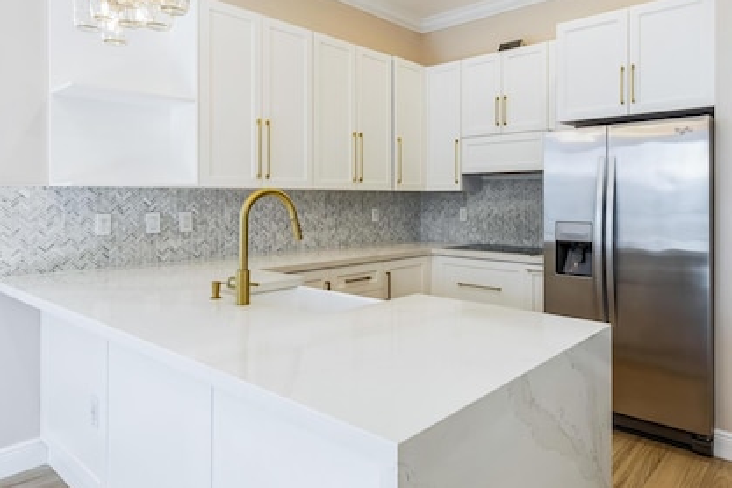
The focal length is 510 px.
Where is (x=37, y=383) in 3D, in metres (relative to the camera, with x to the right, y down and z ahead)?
(-1.55, 0.65, 2.69)

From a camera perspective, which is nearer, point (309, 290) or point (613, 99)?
point (309, 290)

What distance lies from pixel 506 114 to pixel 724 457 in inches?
93.6

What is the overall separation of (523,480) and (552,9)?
3.50 metres

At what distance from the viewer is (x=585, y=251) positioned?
2.85 m

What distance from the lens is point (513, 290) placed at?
337cm

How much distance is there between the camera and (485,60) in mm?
3622

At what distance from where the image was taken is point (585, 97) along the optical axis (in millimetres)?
2912

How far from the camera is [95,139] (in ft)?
9.00

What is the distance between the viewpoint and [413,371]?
3.66 ft

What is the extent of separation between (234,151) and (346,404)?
2.30 metres

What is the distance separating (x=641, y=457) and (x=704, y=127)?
1656 millimetres

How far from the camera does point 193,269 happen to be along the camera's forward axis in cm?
284

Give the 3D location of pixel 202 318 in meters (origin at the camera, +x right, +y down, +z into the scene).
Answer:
(-0.49, 0.22, 1.66)

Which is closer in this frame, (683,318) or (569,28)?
(683,318)

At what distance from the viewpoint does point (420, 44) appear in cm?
452

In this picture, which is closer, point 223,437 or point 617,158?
point 223,437

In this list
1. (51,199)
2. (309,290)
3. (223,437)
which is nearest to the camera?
(223,437)

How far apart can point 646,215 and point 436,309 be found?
1518 millimetres

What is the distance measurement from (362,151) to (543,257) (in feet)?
4.85

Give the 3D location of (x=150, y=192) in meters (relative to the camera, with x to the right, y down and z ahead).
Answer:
(-1.20, -0.31, 3.01)

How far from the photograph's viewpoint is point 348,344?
1312mm

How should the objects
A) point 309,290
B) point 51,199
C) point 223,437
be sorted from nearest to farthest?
point 223,437 → point 309,290 → point 51,199
